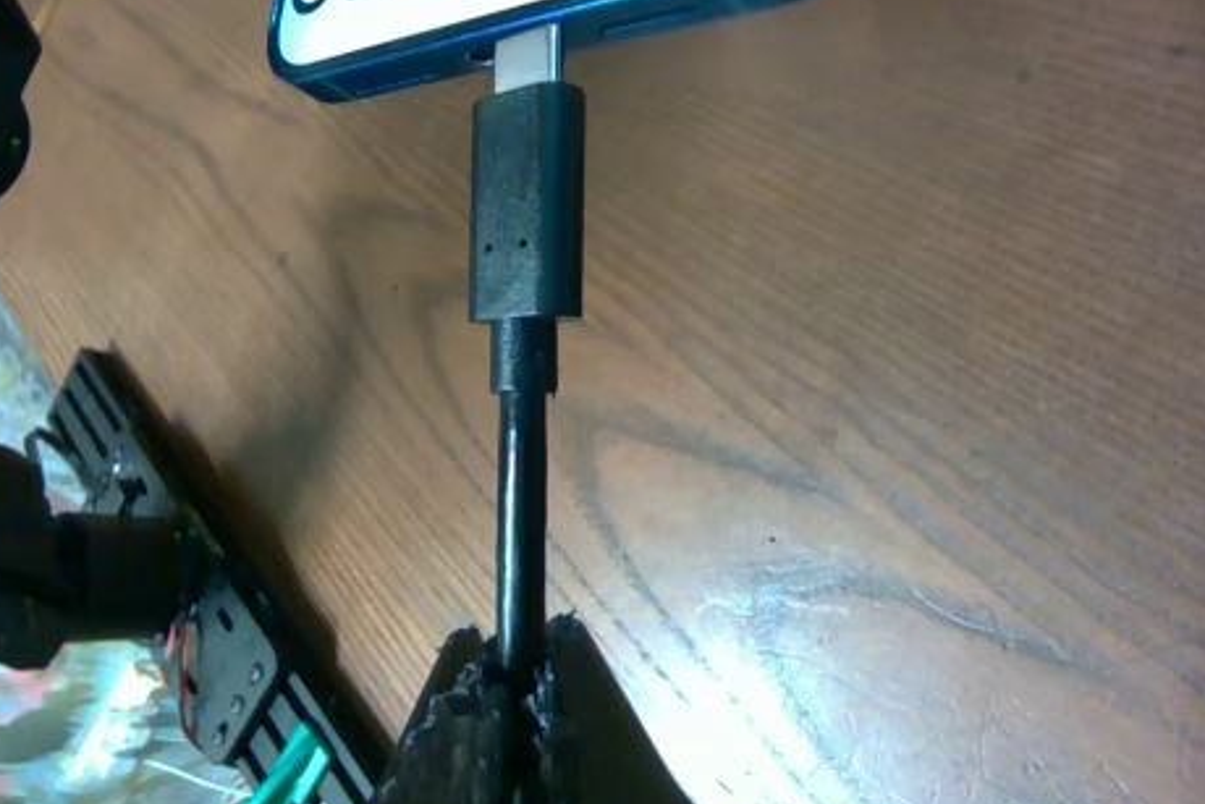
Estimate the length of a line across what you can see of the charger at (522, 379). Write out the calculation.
True span: about 6.9 cm
Endpoints: (515, 687), (531, 30)
Apparent span = sqrt((531 - 515)^2 + (687 - 30)^2) = 657 px
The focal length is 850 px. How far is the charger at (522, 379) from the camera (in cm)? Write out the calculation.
Depth = focal length * true span / apparent span = 850 * 6.9 / 657 = 8.9 cm
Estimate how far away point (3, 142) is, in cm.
22.4
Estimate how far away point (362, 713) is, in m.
0.386
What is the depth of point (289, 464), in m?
0.449
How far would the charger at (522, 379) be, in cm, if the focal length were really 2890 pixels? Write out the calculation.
Depth = focal length * true span / apparent span = 2890 * 6.9 / 657 = 30.4 cm
